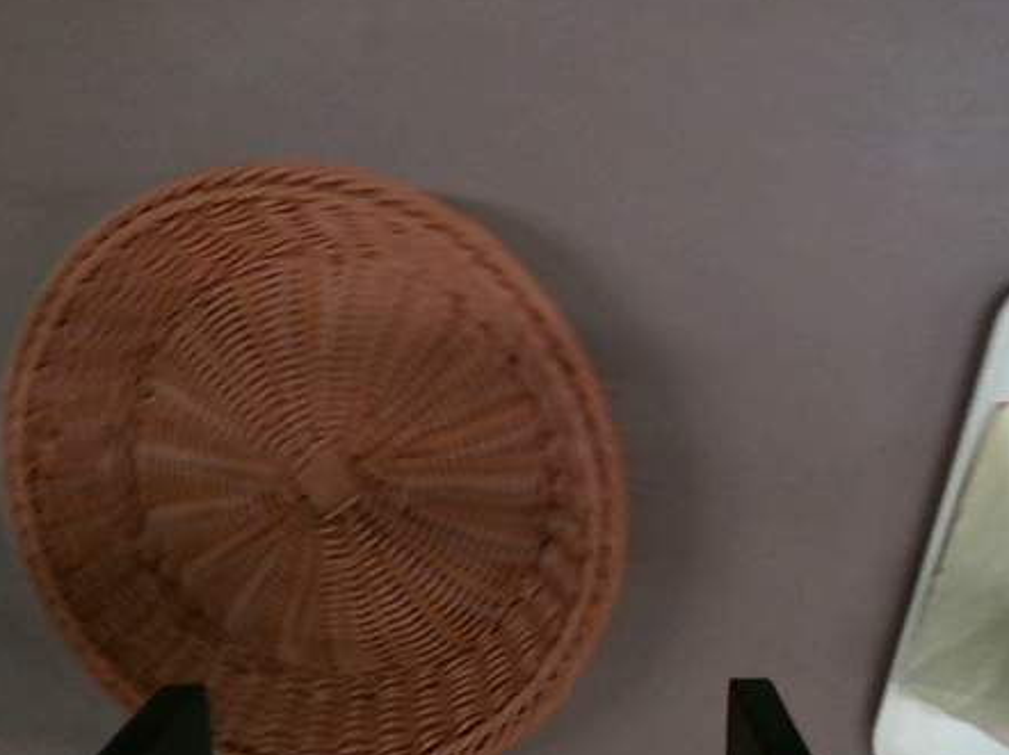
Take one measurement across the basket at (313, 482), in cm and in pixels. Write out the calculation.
True size ~ 28.8 cm
Edges: (32, 308), (597, 635)
Apparent size = sqrt((597 - 32)**2 + (635 - 308)**2) = 653 px
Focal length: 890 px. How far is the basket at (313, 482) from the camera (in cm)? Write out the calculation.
Distance from the camera = focal length * true size / apparent size = 890 * 28.8 / 653 = 39.3 cm
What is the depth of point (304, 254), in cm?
41.5
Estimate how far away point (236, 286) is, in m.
0.42
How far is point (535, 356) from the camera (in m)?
0.37
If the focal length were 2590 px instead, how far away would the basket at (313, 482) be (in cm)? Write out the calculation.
Distance from the camera = focal length * true size / apparent size = 2590 * 28.8 / 653 = 114.2 cm
